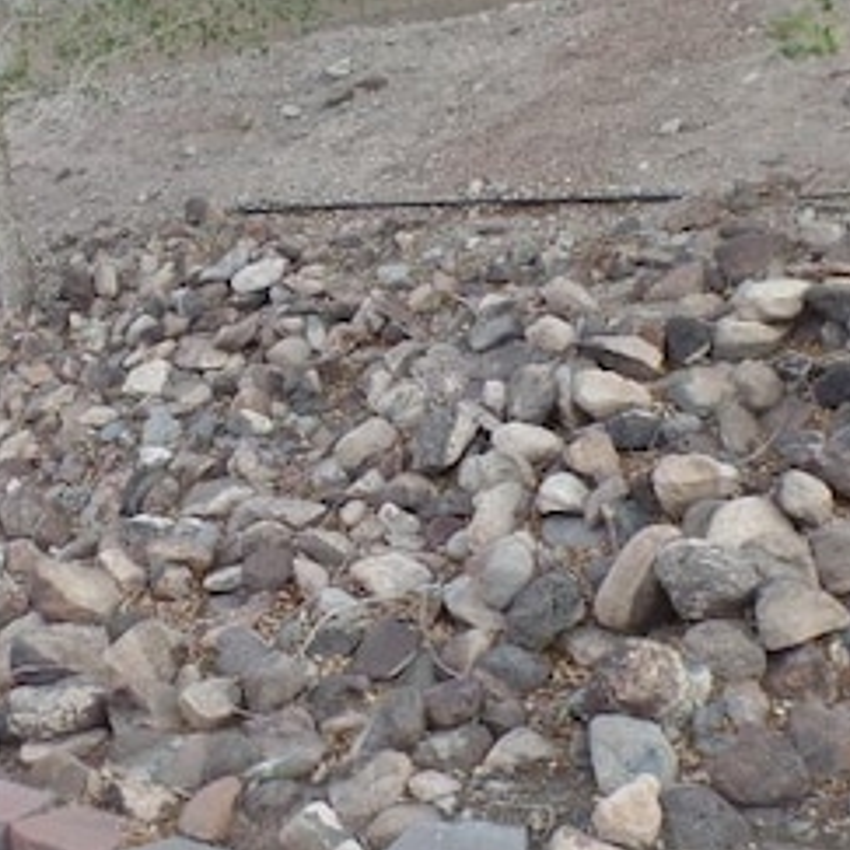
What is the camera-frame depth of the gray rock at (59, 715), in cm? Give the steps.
Opposite edges: (0, 717), (107, 704)
Actual size across the line of sight ≈ 21.3 cm
Size in the image = √((107 − 0)² + (717 − 704)²) = 108 px
Focal length ≈ 1460 px
Depth = focal length × actual size ÷ size in the image = 1460 × 21.3 ÷ 108 = 287.9 cm
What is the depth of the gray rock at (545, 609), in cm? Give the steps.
Opposite edges: (576, 576), (511, 641)
Actual size across the line of sight ≈ 17.0 cm
Size in the image = √((576 − 511)² + (641 − 576)²) = 92 px
Depth = focal length × actual size ÷ size in the image = 1460 × 17.0 ÷ 92 = 269.8 cm
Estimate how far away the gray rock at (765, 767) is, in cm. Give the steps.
Opposite edges: (707, 769), (808, 769)
Actual size across the line of sight ≈ 15.2 cm
Size in the image = 808 − 707 = 101 px
Depth = focal length × actual size ÷ size in the image = 1460 × 15.2 ÷ 101 = 219.7 cm
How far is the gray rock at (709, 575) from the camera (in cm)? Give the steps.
Opposite edges: (655, 577), (763, 577)
Actual size across the line of sight ≈ 18.6 cm
Size in the image = 763 − 655 = 108 px
Depth = focal length × actual size ÷ size in the image = 1460 × 18.6 ÷ 108 = 251.4 cm
